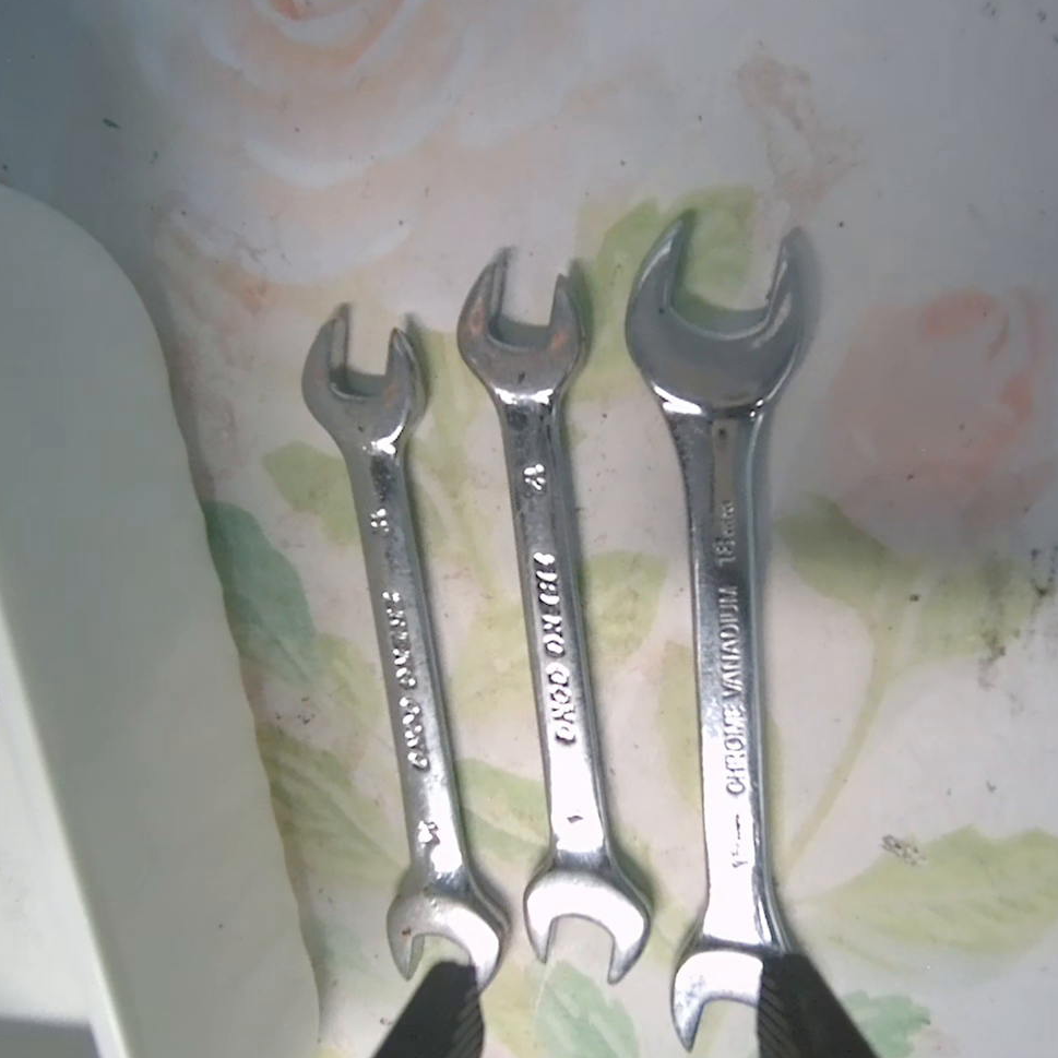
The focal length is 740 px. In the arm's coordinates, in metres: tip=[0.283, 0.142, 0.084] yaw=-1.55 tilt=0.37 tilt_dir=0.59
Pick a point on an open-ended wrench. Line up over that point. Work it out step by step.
Open-ended wrench: at (367, 409)
Where the gripper would land: (669, 749)
Offset right in the picture ≈ -0.070 m
Offset up in the picture ≈ 0.070 m
Picture right, in the arm's axes = (cos(yaw), sin(yaw)) = (cos(-1.55), sin(-1.55)) = (0.021, -1.000)
Picture up, in the arm's axes = (-sin(yaw), cos(yaw)) = (1.000, 0.021)
Move = offset right * picture right + offset up * picture up = -0.070 * (0.021, -1.000) + 0.070 * (1.000, 0.021) = (0.069, 0.071) m
New position = tip + move = (0.283, 0.142) + (0.069, 0.071) = (0.352, 0.213) m
Distance to move = sqrt(0.069^2 + 0.071^2) = 0.099 m
Lined up before moving (within 0.02 m)? 0.099 >= 0.02, so no
